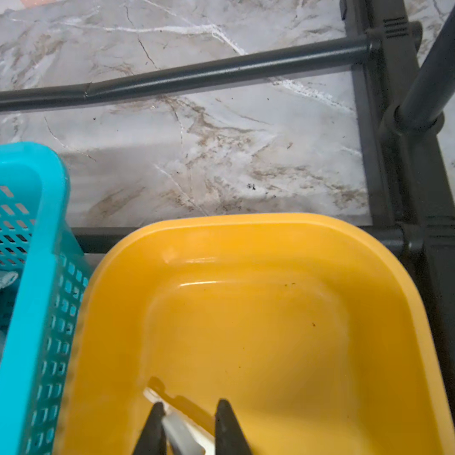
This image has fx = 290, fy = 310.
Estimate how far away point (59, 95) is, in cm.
29.5
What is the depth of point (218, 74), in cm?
25.2
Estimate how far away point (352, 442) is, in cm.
15.6
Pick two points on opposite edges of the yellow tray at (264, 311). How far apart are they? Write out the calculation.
Actual size ≈ 16.0 cm
Opposite edges: (71, 362), (437, 362)
Apparent size = 437 - 71 = 366 px
